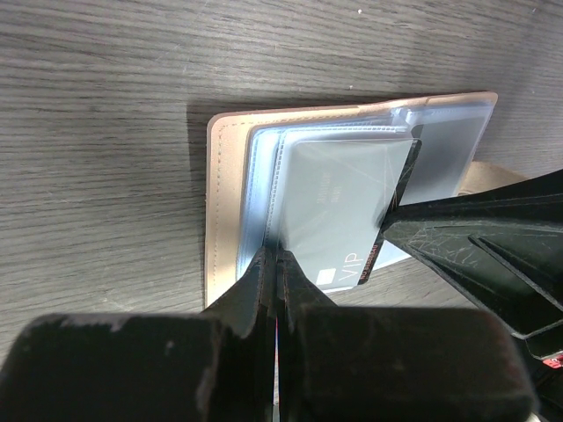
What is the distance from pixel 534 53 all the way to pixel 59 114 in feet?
0.723

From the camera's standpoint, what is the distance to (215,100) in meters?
0.111

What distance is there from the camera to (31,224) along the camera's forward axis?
0.339 feet

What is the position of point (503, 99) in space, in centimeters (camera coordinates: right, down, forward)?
(12.2, -6.3, 18.9)

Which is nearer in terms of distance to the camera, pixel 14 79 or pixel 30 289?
pixel 14 79

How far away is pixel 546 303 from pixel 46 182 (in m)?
0.195

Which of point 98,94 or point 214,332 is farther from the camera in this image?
point 98,94

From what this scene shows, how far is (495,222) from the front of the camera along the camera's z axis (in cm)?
13.5

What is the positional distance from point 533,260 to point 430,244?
41 millimetres

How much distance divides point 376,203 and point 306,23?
0.262 feet

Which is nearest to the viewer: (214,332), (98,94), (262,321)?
(214,332)

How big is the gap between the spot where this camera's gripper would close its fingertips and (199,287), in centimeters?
3.6

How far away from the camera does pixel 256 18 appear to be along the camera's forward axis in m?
0.104

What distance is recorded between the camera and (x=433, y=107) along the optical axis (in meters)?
0.157

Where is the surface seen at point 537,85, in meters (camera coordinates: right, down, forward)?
(0.148, -0.074, 0.198)

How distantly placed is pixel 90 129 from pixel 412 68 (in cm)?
12.5

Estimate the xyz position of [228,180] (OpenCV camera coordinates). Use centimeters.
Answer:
(-2.0, -1.2, 12.5)

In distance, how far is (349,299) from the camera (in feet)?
0.731

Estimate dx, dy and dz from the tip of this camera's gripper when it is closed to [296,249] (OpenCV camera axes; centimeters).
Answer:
(1.0, -0.2, 0.6)

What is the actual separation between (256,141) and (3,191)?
75mm

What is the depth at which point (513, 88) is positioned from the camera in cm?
18.8

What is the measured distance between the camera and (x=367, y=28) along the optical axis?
12.4cm

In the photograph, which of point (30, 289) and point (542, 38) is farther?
point (542, 38)

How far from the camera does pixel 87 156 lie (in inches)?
3.98

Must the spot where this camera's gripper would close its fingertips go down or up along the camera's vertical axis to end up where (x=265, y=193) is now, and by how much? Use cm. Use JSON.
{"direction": "up", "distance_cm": 2.6}

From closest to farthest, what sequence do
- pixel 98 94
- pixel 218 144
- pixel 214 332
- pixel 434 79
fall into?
1. pixel 214 332
2. pixel 98 94
3. pixel 218 144
4. pixel 434 79

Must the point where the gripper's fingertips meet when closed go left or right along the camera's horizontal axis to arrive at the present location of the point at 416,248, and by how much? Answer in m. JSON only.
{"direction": "right", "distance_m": 0.064}
